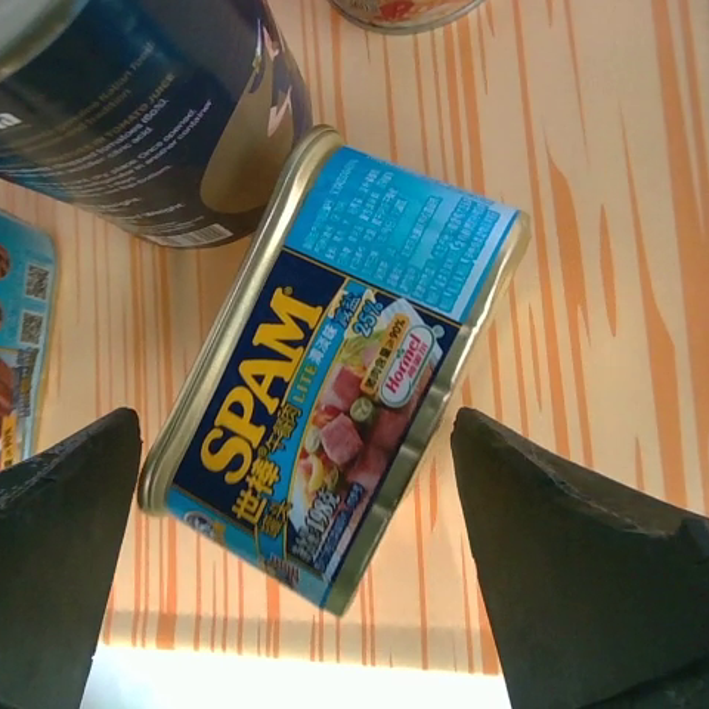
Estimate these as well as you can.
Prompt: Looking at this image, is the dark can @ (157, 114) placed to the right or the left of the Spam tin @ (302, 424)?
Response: left

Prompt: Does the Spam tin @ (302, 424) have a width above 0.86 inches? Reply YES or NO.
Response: YES

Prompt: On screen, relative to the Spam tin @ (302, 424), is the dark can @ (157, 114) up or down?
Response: up

